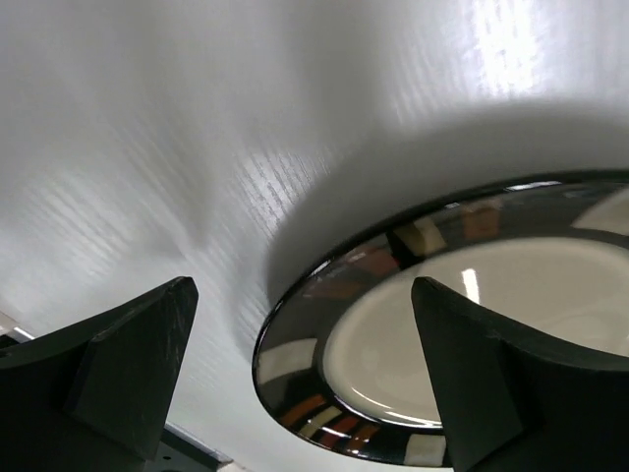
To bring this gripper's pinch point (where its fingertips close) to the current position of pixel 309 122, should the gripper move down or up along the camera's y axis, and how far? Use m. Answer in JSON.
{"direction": "up", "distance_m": 0.053}

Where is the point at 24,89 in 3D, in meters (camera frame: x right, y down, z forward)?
(-0.087, -0.045, 0.113)

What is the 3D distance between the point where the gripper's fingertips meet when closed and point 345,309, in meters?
0.026

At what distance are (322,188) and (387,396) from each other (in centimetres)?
14.4

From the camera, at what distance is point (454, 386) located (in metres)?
0.104

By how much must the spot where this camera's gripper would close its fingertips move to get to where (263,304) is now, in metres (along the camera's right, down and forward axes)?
(-0.019, 0.013, 0.028)

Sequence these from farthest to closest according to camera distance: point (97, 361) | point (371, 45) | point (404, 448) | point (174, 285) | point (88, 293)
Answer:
point (404, 448) > point (88, 293) > point (174, 285) > point (371, 45) > point (97, 361)

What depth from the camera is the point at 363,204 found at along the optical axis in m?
0.139

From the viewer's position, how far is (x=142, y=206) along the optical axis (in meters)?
0.141

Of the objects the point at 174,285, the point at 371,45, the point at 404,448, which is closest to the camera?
the point at 371,45

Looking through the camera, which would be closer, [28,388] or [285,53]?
[28,388]

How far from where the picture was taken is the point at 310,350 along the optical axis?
0.598ft

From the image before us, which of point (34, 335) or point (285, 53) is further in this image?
point (34, 335)

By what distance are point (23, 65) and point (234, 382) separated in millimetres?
181

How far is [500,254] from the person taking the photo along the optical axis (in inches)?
5.61

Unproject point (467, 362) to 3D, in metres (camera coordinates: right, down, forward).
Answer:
(0.037, 0.030, 0.095)

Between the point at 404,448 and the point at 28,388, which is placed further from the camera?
the point at 404,448

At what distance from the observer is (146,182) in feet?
0.441

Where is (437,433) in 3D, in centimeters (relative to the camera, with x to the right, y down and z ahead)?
(7.7, 12.3, 24.5)

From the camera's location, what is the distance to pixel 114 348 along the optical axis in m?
0.090

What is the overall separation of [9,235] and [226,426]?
0.186m

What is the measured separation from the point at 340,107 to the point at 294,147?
2.0cm

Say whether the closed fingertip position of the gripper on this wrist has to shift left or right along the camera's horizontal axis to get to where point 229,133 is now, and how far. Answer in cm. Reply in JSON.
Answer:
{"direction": "left", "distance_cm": 2.2}

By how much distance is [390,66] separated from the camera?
0.108m

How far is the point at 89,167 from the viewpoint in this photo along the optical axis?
13.0 cm

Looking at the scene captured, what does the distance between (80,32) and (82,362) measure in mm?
86

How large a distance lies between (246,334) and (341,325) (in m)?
0.052
